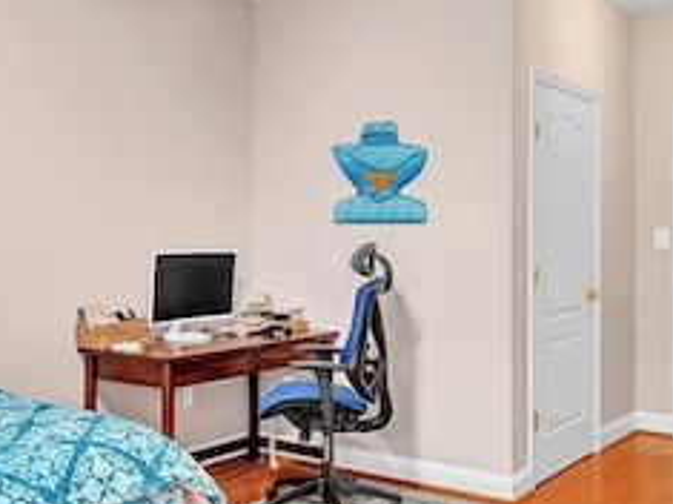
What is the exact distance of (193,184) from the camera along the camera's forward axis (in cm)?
444

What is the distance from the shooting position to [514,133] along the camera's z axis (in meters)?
3.93

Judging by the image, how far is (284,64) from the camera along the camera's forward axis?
184 inches

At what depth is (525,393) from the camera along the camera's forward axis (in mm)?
4043

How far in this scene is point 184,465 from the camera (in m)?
2.27

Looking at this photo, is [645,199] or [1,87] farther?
[645,199]

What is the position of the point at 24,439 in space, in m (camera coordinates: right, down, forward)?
(-0.81, 0.48, 2.18)

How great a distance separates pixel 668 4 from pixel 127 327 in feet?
11.4

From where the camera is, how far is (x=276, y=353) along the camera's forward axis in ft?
13.0

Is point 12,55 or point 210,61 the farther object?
point 210,61

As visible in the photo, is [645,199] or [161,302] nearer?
[161,302]

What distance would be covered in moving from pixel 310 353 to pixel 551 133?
1.64 metres

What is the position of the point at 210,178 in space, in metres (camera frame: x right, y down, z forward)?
(-0.68, -0.39, 4.54)

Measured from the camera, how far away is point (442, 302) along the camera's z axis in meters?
4.15

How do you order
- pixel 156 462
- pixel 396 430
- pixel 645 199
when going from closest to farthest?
pixel 156 462 < pixel 396 430 < pixel 645 199

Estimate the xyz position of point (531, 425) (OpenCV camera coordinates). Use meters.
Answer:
(0.92, 0.82, 4.09)

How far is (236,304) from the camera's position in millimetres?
4686

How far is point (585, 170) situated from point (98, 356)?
2.73 meters

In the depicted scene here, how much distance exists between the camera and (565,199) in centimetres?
448

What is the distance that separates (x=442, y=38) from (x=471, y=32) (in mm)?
153

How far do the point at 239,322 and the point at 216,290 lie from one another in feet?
0.67

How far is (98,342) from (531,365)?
6.63ft

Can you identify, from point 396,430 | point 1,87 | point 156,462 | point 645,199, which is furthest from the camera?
point 645,199
